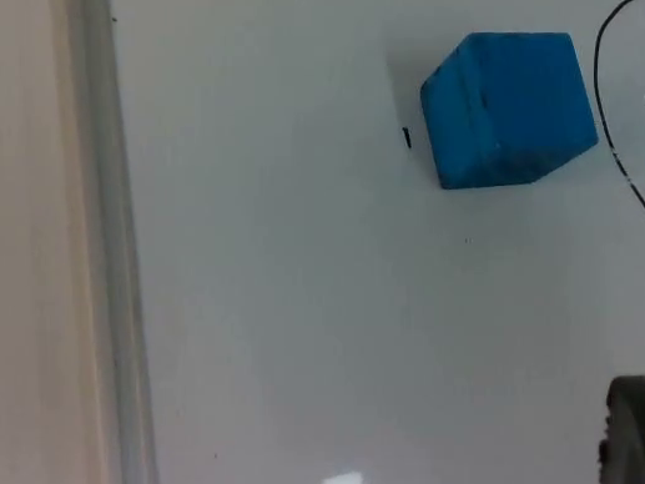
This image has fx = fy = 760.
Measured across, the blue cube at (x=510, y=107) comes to 72 mm.
